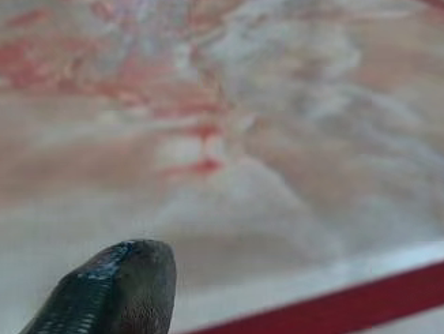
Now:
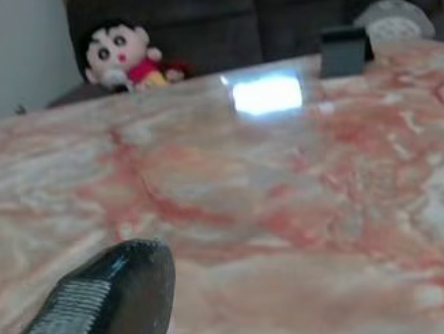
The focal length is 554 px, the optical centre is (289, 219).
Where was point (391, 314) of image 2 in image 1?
[110, 177]
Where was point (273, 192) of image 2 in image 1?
[18, 20]
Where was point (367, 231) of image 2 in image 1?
[125, 67]
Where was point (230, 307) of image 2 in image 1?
out of view
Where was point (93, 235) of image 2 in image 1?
out of view
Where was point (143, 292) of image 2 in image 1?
on the gripper
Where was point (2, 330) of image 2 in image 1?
out of view
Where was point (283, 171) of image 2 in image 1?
out of view
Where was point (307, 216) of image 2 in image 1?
[51, 48]
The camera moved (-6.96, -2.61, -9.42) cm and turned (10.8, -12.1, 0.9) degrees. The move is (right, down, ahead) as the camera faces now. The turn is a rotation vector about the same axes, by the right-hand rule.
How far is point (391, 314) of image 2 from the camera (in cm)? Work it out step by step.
Match in image 1: (110, 177)
Lens distortion: small
Corrected for the turn = (110, 177) rotated by (-10.8, 12.1, -0.9) degrees = (233, 284)
Shift in x = 233 - 391 = -158 px
Pixels from centre = 233 - 289 = -56 px
Depth = (focal length · move right - pixels from centre · move ahead) / shift = (554 · (-6.96) - (-56) · (-9.42)) / (-158) = (-3855.84 - 527.52) / (-158) = -4383.36 / (-158) = 27.7 cm
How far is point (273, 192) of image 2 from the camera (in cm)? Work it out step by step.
Match in image 1: (18, 20)
Lens distortion: small
Corrected for the turn = (18, 20) rotated by (-10.8, 12.1, -0.9) degrees = (158, 145)
Shift in x = 158 - 273 = -115 px
Pixels from centre = 158 - 289 = -131 px
Depth = (focal length · move right - pixels from centre · move ahead) / shift = (554 · (-6.96) - (-131) · (-9.42)) / (-115) = (-3855.84 - 1234.02) / (-115) = -5089.86 / (-115) = 44.3 cm
